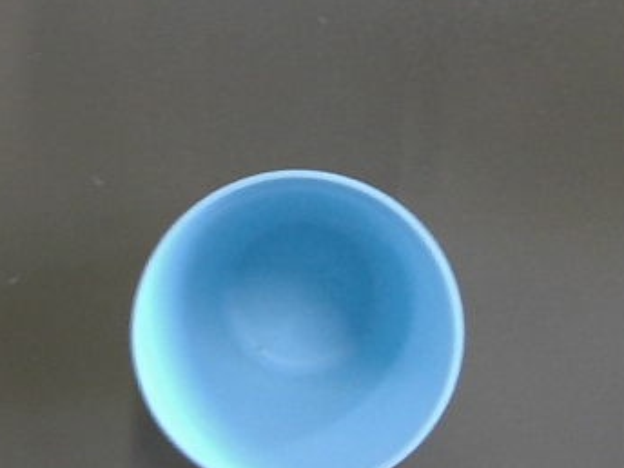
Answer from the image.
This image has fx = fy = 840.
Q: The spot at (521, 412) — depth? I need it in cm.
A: 28.3cm
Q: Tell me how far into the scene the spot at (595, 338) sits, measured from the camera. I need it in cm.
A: 28.2cm
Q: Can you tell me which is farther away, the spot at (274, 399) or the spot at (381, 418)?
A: the spot at (274, 399)
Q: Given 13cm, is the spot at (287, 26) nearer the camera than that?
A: no
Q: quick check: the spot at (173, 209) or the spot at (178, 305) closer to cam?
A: the spot at (178, 305)
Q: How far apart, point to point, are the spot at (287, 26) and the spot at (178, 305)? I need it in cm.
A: 10.3cm
